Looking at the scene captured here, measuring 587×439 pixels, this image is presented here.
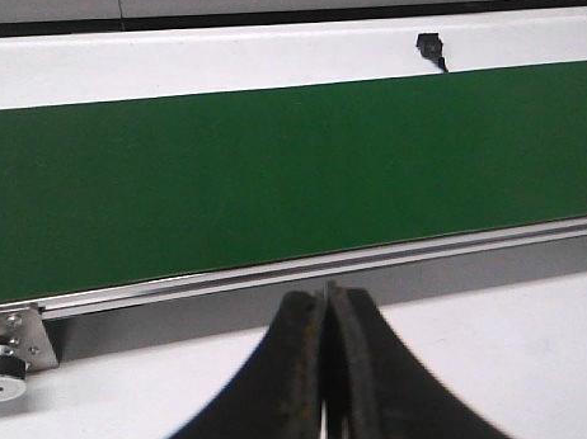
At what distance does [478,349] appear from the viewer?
1.319ft

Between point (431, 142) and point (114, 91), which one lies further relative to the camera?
point (114, 91)

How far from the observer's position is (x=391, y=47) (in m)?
0.601

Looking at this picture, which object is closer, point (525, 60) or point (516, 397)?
point (516, 397)

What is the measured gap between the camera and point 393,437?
0.230 ft

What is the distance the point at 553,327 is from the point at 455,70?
0.279 metres

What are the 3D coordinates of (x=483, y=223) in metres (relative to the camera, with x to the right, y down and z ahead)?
(0.116, 0.003, 0.376)

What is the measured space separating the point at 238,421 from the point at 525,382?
35.8 cm

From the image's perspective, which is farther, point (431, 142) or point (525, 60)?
point (525, 60)

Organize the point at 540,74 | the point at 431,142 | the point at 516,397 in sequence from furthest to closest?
the point at 540,74
the point at 431,142
the point at 516,397

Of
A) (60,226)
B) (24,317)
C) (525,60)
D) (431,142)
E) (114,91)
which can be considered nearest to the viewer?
(24,317)

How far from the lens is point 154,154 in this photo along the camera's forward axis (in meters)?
0.398

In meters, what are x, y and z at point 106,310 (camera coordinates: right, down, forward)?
(-0.101, 0.049, 0.348)

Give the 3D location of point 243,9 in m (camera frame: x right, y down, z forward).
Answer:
(-0.049, -0.205, 0.602)

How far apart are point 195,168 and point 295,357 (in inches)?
12.22

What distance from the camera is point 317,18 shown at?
623 mm

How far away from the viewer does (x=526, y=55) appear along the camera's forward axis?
2.005ft

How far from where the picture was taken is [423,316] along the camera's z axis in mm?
416

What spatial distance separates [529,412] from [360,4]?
0.422 m

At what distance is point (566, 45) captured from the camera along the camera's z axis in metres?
0.626

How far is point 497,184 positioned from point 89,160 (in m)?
0.258

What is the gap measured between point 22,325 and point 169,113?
0.532 feet

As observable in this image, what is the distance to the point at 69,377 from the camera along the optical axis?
37.7 cm
